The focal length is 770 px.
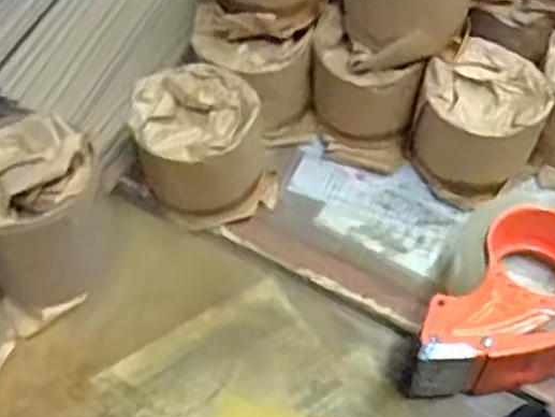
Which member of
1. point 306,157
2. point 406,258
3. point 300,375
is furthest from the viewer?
point 306,157

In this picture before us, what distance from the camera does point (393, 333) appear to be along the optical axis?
0.544 meters

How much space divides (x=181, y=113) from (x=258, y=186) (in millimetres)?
88

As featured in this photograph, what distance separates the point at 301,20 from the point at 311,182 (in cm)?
12.8

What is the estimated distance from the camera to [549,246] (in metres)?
0.566

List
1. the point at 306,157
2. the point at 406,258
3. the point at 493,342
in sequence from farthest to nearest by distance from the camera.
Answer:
the point at 306,157
the point at 406,258
the point at 493,342

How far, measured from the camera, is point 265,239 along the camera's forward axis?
1.949 feet

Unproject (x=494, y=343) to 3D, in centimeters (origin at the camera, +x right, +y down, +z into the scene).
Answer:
(13.4, 8.3, 47.2)

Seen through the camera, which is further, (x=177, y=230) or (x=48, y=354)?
(x=177, y=230)

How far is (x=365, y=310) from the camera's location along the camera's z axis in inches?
21.89

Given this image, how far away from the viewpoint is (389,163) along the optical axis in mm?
630

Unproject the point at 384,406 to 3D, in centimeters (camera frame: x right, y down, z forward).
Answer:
(7.2, 13.3, 51.5)

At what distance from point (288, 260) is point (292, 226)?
1.24 inches

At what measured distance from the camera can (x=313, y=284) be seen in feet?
1.871

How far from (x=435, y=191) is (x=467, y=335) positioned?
16.6cm

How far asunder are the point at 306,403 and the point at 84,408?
147 mm

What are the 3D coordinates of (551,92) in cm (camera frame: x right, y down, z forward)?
(20.4, -8.6, 57.2)

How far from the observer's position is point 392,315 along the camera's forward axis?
1.817ft

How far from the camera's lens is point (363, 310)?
555mm

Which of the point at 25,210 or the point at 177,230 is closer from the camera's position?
the point at 25,210

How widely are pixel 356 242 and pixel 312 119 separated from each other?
13.2 centimetres

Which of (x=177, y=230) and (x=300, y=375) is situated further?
(x=177, y=230)

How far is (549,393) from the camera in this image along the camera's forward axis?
1.709 ft
